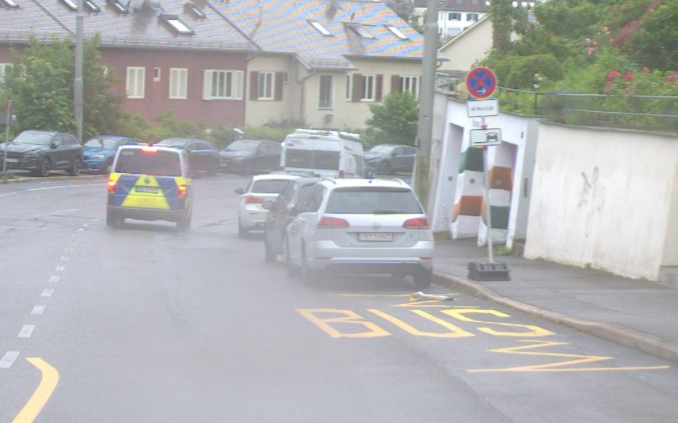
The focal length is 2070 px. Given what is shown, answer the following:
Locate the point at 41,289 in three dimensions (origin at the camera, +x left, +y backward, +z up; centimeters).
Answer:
(373, -2611, -97)

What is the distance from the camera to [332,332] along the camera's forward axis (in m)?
20.1

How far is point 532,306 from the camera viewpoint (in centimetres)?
2332

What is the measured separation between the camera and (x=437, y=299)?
25.1 meters

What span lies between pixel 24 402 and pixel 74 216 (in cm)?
3292

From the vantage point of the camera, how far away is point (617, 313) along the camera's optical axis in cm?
2167

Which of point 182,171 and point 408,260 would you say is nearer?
point 408,260

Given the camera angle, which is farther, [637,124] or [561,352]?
[637,124]

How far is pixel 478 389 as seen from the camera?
599 inches

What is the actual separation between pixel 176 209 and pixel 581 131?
16.2 m

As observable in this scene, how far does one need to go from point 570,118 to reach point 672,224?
7.09 meters

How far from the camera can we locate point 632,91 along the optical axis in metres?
30.1

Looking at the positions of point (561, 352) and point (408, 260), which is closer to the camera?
point (561, 352)

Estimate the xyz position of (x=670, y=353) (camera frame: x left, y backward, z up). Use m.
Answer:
(-2.76, -17.13, -1.18)

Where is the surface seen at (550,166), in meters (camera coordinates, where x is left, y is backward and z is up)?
(-3.69, -36.14, 0.77)

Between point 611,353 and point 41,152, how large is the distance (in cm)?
5710

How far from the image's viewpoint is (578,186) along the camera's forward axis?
32.9 metres

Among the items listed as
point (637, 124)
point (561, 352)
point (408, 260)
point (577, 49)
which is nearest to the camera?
point (561, 352)

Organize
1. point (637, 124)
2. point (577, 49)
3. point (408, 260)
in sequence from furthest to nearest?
point (577, 49) → point (637, 124) → point (408, 260)

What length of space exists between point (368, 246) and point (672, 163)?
4233mm

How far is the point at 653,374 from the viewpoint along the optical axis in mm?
16138

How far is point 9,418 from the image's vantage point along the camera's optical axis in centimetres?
1328

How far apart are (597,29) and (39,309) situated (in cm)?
2415
